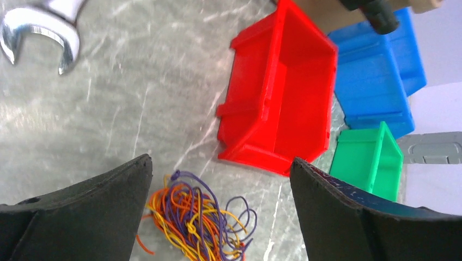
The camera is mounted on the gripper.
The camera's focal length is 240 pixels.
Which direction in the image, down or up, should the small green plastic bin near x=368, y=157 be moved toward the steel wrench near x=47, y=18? Up
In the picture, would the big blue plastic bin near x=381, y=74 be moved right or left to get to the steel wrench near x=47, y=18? Left
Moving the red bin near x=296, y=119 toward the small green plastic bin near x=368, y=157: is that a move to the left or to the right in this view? Right
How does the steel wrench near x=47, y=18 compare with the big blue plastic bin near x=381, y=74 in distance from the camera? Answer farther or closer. Closer
